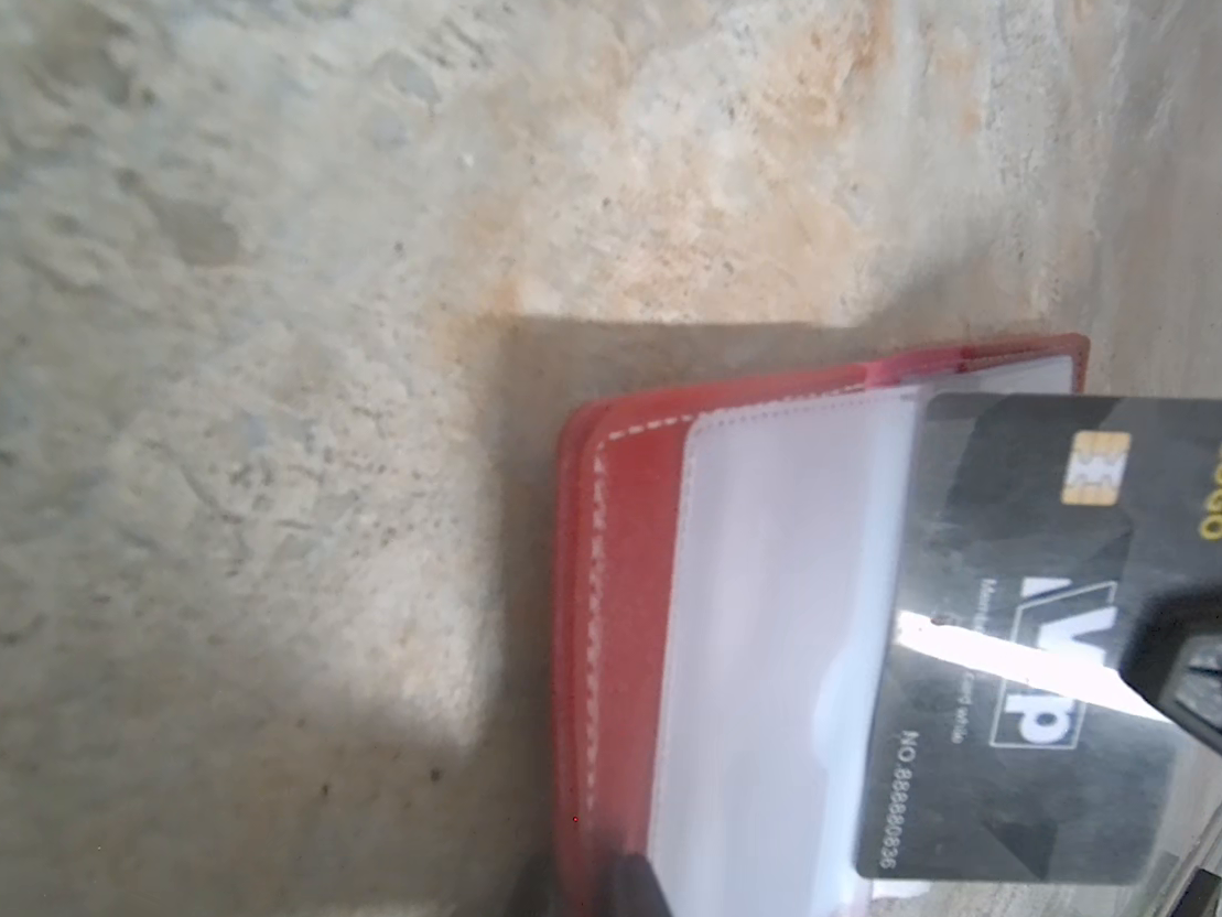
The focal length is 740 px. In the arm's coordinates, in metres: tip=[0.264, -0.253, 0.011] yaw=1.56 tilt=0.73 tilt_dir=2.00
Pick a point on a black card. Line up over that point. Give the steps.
Black card: pixel (1077, 504)
Spot straight below the gripper: (563, 876)
Offset right in the image ≈ 0.088 m
Offset up in the image ≈ 0.038 m
Image right, in the arm's axes = (cos(yaw), sin(yaw)) = (cos(1.56), sin(1.56)) = (0.011, 1.000)
Image up, in the arm's axes = (-sin(yaw), cos(yaw)) = (-1.000, 0.011)
Move = offset right * image right + offset up * image up = 0.088 * (0.011, 1.000) + 0.038 * (-1.000, 0.011) = (-0.037, 0.088) m
New position = tip + move = (0.264, -0.253) + (-0.037, 0.088) = (0.227, -0.165) m
Distance to move = sqrt((-0.037)^2 + 0.088^2) = 0.095 m
Lined up already (within 0.02 m)? 0.095 >= 0.02, so no
